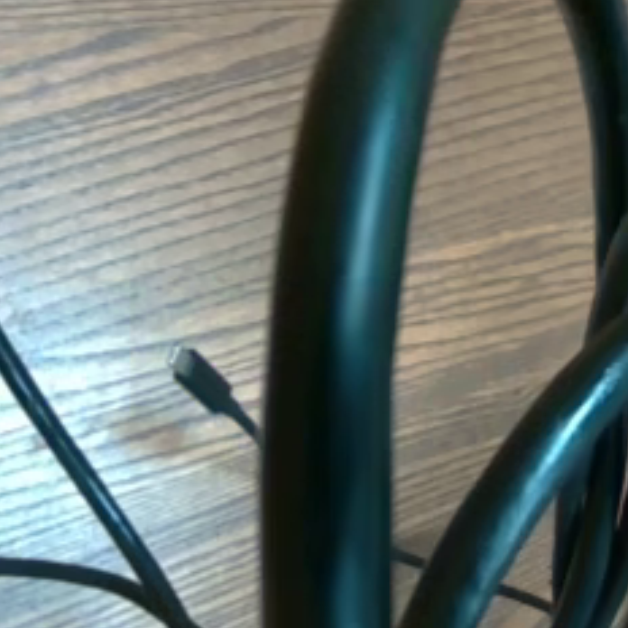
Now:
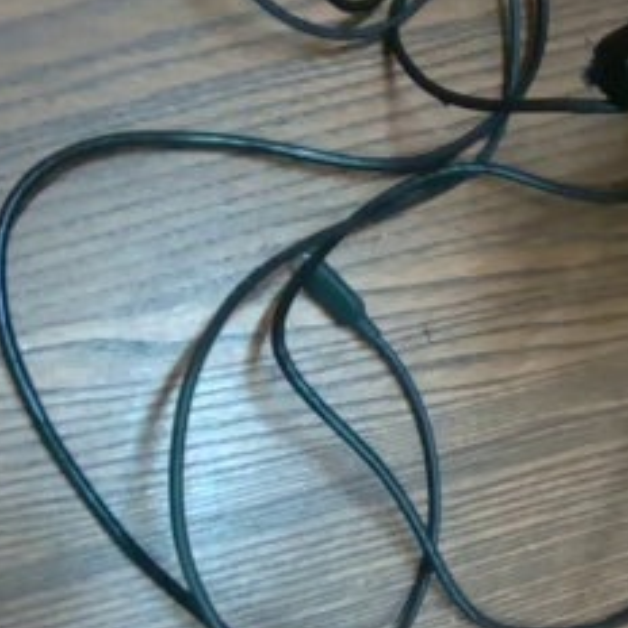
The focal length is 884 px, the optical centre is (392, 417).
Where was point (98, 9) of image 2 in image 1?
out of view
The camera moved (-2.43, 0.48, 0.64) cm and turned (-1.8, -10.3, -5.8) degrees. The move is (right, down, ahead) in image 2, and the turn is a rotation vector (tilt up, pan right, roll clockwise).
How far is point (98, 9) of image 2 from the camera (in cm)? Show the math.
Same point in image 1: out of view, so can't triangulate
Depth ≈ 31.1 cm
